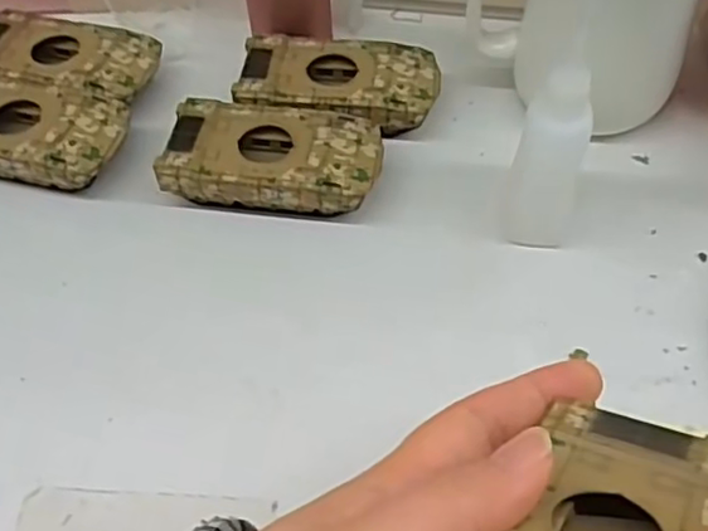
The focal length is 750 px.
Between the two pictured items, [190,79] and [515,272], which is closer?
[515,272]

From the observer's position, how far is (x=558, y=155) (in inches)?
11.54

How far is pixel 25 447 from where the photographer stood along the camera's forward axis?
0.922ft

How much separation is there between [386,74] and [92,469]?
22.1 centimetres

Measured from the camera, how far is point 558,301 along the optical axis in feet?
1.025

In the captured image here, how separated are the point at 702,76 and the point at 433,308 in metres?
0.203

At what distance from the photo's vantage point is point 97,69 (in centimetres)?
37.4

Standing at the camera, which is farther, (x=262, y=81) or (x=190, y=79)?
(x=190, y=79)

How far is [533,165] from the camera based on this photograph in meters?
0.300

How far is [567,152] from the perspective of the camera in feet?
0.961

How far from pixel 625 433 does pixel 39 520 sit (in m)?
0.199

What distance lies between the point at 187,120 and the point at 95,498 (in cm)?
17.1

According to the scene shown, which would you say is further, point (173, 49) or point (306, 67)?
point (173, 49)

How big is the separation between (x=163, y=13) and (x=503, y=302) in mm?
271

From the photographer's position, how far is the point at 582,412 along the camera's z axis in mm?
209

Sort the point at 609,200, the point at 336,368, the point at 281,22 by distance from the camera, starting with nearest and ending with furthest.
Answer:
the point at 336,368
the point at 609,200
the point at 281,22

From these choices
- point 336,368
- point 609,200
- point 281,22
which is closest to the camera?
point 336,368

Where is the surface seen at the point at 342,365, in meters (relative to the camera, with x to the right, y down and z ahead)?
(-0.005, 0.040, 0.300)

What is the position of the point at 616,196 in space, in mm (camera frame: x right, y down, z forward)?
(121, -32, 345)

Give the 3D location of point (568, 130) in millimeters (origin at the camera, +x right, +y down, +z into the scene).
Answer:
(82, -52, 287)

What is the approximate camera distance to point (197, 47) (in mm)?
428

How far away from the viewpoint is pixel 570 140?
290 mm

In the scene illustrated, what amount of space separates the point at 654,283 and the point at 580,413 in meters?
0.131
